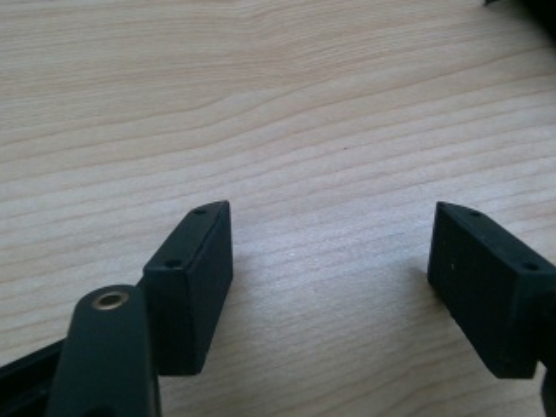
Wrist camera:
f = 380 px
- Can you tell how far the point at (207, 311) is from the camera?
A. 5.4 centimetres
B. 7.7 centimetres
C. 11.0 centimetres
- B. 7.7 centimetres
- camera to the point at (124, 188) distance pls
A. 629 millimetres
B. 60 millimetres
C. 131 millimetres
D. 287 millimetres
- C. 131 millimetres
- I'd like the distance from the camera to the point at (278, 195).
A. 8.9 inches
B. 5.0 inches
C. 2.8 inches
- B. 5.0 inches
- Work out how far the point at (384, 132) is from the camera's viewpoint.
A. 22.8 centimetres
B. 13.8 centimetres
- B. 13.8 centimetres
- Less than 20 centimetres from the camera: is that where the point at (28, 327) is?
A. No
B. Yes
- B. Yes
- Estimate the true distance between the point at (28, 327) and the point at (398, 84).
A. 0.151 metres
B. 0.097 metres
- A. 0.151 metres
